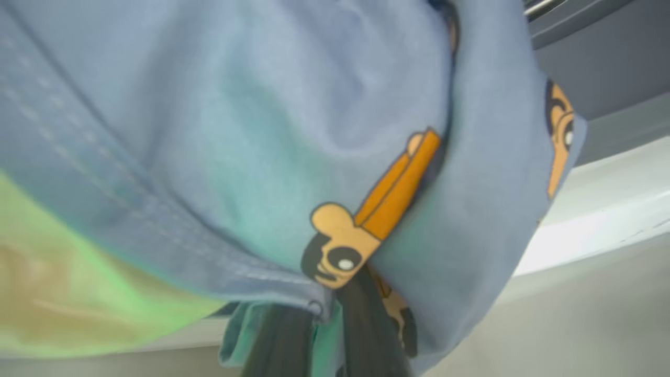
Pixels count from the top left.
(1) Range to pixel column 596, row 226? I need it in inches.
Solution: From where the picture was taken, pixel column 596, row 226 is about 4.8 inches away.
